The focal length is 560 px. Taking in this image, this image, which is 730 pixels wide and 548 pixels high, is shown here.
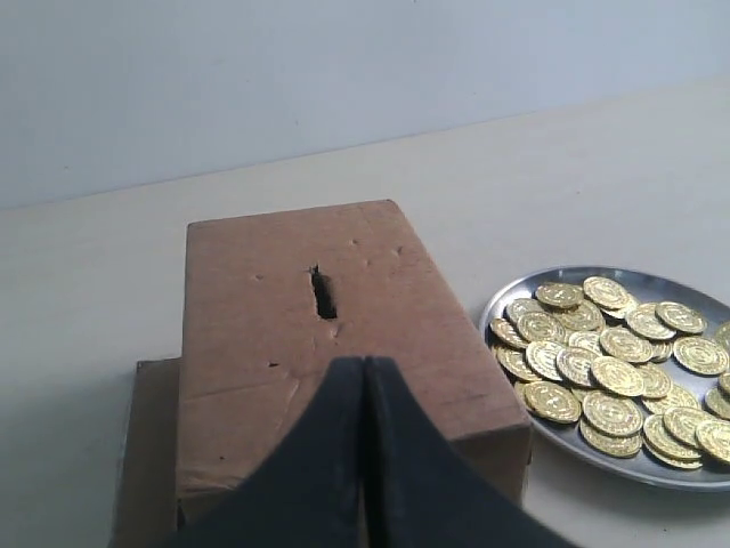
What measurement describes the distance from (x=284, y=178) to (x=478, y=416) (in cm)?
46.3

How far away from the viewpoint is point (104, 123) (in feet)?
1.904

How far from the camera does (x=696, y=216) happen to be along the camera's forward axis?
550mm

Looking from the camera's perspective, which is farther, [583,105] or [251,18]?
[583,105]

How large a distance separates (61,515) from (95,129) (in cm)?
40.0

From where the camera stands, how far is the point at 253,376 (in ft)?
0.780

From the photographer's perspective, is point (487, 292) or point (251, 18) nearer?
point (487, 292)

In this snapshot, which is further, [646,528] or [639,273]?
[639,273]

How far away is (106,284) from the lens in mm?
472

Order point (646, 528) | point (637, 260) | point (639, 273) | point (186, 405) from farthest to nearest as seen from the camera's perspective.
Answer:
point (637, 260)
point (639, 273)
point (646, 528)
point (186, 405)

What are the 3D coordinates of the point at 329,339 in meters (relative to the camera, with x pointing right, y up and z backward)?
(-0.015, -0.041, -0.255)

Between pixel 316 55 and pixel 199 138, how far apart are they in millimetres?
161

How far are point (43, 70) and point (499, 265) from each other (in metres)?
0.459

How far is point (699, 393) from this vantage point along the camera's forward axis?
1.193ft

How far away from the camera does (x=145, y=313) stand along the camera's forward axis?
43.9 cm

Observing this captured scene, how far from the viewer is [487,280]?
46.9 cm

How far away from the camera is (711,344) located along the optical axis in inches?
15.56

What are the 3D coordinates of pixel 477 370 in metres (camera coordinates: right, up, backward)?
(0.049, -0.051, -0.238)

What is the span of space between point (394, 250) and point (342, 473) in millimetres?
244

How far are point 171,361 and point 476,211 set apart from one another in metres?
0.324

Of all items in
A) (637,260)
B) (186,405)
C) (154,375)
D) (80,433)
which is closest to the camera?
(186,405)

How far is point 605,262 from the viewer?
0.490 m

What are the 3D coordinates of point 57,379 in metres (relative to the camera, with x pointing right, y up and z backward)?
(-0.206, -0.088, -0.383)
